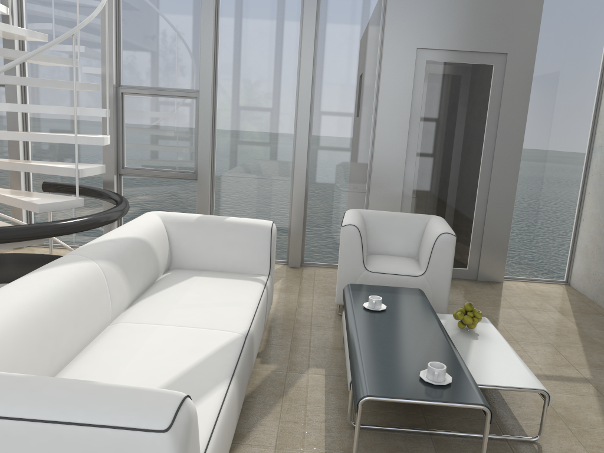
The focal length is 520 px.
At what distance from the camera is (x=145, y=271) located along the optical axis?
304 cm

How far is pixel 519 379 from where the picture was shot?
2.47 metres

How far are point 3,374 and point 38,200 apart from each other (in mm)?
2248

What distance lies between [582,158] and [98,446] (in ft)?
16.2

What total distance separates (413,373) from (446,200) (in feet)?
9.81

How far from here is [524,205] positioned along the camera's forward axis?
499 centimetres

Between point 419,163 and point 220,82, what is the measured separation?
2.01m

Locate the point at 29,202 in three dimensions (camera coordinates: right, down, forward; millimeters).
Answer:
(-1721, -151, 3308)

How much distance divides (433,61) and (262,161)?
181 cm

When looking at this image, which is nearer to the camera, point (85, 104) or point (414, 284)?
point (414, 284)

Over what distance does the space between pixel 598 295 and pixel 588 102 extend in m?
1.75

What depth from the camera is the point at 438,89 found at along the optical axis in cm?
474

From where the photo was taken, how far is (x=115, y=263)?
8.79 ft

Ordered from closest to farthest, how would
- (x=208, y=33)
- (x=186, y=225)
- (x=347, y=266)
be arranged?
1. (x=186, y=225)
2. (x=347, y=266)
3. (x=208, y=33)

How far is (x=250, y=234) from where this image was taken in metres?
3.56

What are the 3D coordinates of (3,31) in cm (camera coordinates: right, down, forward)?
(-232, -151, 406)

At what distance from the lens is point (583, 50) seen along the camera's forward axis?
4.70m

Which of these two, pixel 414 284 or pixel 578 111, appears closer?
pixel 414 284

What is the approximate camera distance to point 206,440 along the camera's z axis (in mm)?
1723

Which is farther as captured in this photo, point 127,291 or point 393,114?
point 393,114

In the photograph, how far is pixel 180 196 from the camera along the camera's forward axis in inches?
202

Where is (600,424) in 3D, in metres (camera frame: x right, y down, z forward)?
(1.51, 1.00, 2.65)

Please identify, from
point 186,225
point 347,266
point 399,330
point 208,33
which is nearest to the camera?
point 399,330
